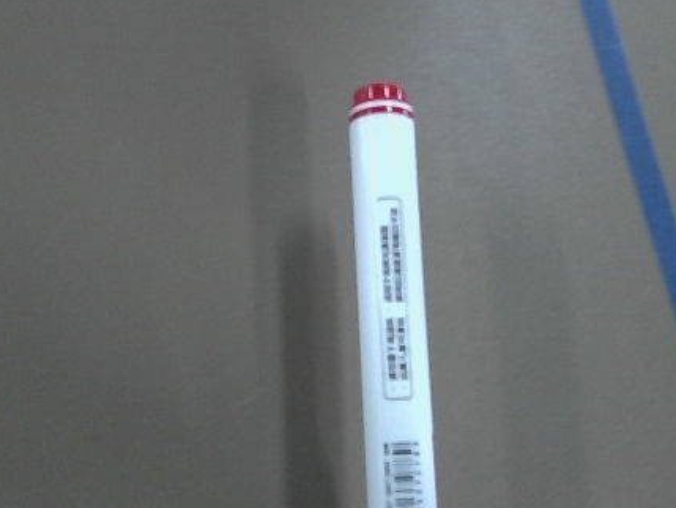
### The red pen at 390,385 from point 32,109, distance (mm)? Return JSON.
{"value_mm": 138}

